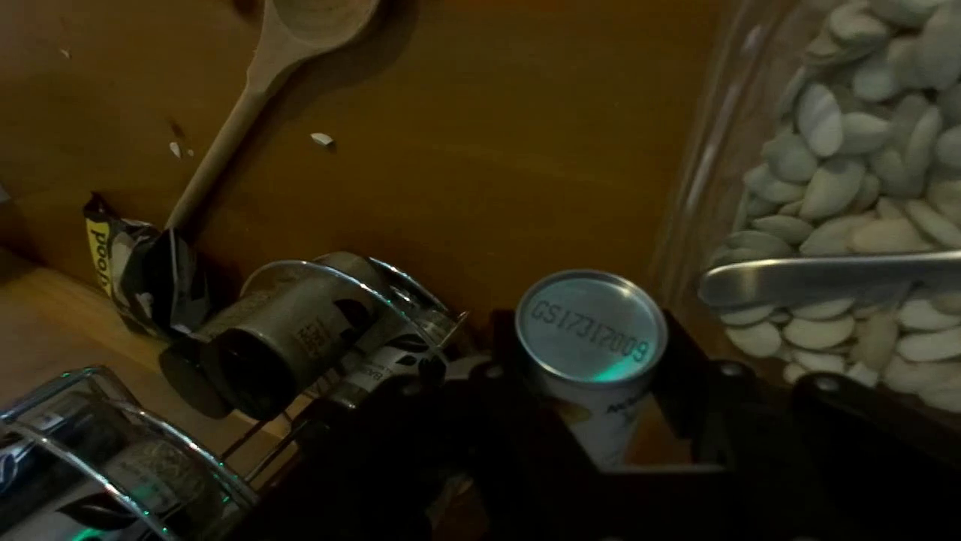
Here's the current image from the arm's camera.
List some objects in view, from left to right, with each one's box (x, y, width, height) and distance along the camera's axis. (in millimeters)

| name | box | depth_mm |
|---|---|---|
| metal wire spice rack | [0, 258, 468, 283] | 298 |
| black snack wrapper | [83, 194, 129, 146] | 362 |
| clear plastic container | [652, 0, 309, 411] | 145 |
| metal spoon handle | [698, 250, 263, 59] | 164 |

